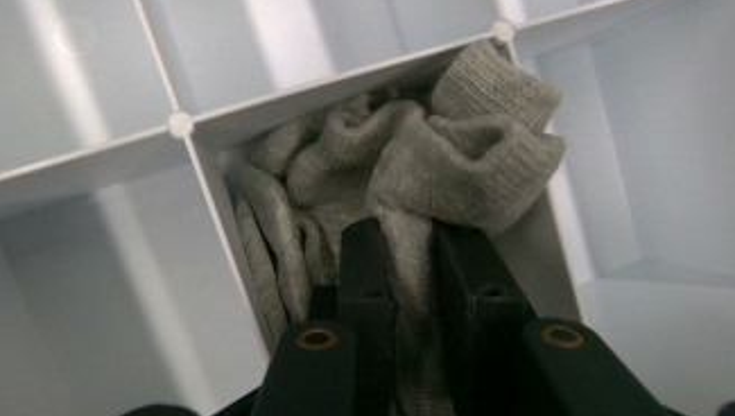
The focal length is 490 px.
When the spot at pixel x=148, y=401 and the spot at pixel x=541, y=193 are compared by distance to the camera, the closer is the spot at pixel x=541, y=193.
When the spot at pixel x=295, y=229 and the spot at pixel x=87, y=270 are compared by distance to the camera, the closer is the spot at pixel x=295, y=229.
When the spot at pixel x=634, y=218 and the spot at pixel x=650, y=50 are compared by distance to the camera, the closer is the spot at pixel x=650, y=50.
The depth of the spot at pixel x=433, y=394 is 87 millimetres.
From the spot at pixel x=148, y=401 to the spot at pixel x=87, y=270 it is 38 millimetres.
